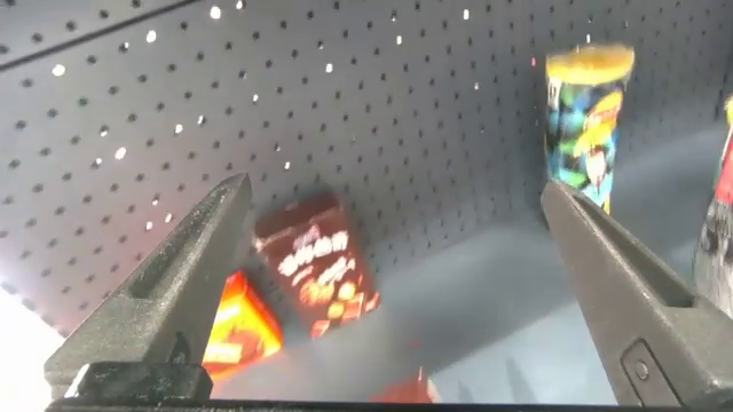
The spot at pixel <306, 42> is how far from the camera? 31.5 cm
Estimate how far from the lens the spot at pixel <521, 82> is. 41.6 cm
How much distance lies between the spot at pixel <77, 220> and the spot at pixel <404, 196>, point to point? 30.5 cm
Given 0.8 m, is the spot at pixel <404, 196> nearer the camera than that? yep
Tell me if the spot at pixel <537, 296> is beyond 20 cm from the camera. yep
